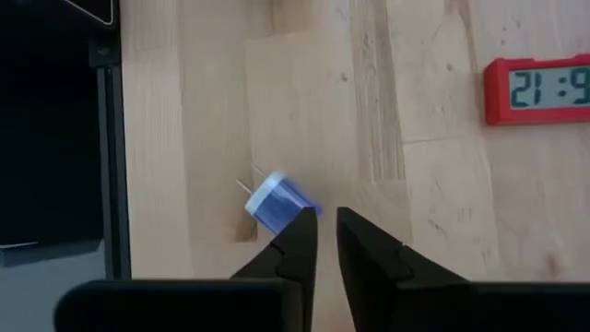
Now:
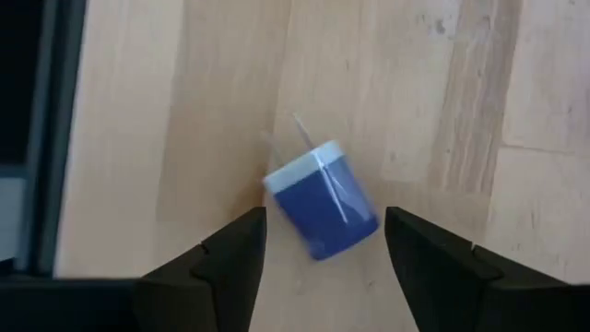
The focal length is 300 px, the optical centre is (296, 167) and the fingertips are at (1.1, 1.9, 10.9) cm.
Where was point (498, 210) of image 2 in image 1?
[413, 187]
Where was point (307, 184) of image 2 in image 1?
[267, 203]
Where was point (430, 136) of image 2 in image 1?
[355, 148]
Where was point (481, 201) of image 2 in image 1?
[400, 184]
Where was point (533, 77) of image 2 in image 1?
[412, 95]
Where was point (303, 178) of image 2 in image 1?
[264, 199]
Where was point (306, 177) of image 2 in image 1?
[265, 198]
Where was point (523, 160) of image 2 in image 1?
[420, 150]
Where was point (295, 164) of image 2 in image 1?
[257, 193]
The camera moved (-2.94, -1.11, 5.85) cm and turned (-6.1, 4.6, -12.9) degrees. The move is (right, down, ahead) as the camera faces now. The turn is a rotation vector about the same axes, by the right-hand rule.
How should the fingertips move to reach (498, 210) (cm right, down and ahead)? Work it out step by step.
Same point in image 1: (413, 187)
Lens distortion: small
With the camera's turn undone = (413, 187) rotated by (6.1, -4.6, 12.9) degrees = (382, 177)
Parallax in x = 382 - 498 = -116 px
Pixels from centre = 382 - 296 = 86 px
Depth = (focal length * move right - pixels from centre * move ahead) / parallax = (300 * (-2.94) - 86 * 5.85) / (-116) = (-882 - 503.1) / (-116) = -1385.1 / (-116) = 11.9 cm
Right of the camera = (x - centre x) * depth / focal length = (498 - 296) * 11.9 / 300 = 8.0 cm
Down from the camera = (y - centre y) * depth / focal length = (210 - 167) * 11.9 / 300 = 1.7 cm
From the fingertips = (right, down, depth) - fingertips = (8.0, 1.7, 11.9) - (1.1, 1.9, 10.9) = (6.9, -0.2, 1.0) cm
Would closing now pinch that exact spot? no
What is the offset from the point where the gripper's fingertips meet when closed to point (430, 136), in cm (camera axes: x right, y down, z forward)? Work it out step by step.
Same point in image 1: (355, 148)
Lens distortion: small
With the camera's turn undone = (355, 148) rotated by (6.1, -4.6, 12.9) degrees = (337, 127)
Parallax in x = 337 - 430 = -93 px
Pixels from centre = 337 - 296 = 41 px
Depth = (focal length * move right - pixels from centre * move ahead) / parallax = (300 * (-2.94) - 41 * 5.85) / (-93) = (-882 - 239.85) / (-93) = -1121.85 / (-93) = 12.1 cm
Right of the camera = (x - centre x) * depth / focal length = (430 - 296) * 12.1 / 300 = 5.4 cm
Down from the camera = (y - centre y) * depth / focal length = (136 - 167) * 12.1 / 300 = -1.3 cm
From the fingertips = (right, down, depth) - fingertips = (5.4, -1.3, 12.1) - (1.1, 1.9, 10.9) = (4.3, -3.2, 1.2) cm
Would closing now pinch that exact spot? no
